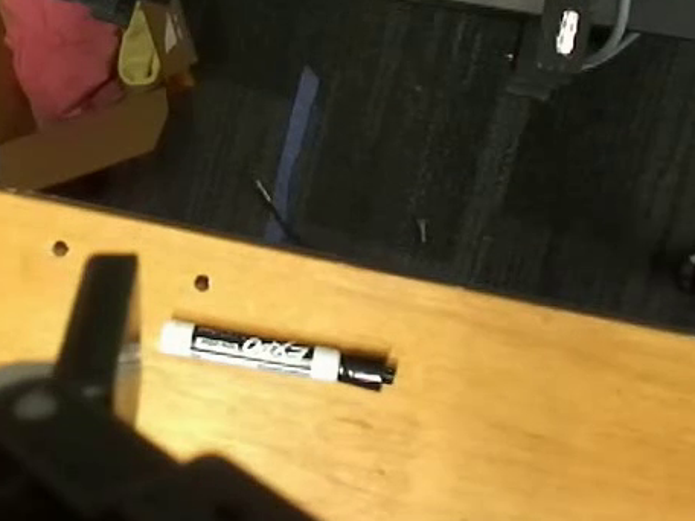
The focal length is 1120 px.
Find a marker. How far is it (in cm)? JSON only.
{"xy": [189, 342], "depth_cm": 58.7}
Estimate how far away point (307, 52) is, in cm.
158.6
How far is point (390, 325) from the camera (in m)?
0.576
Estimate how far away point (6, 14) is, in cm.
158.9
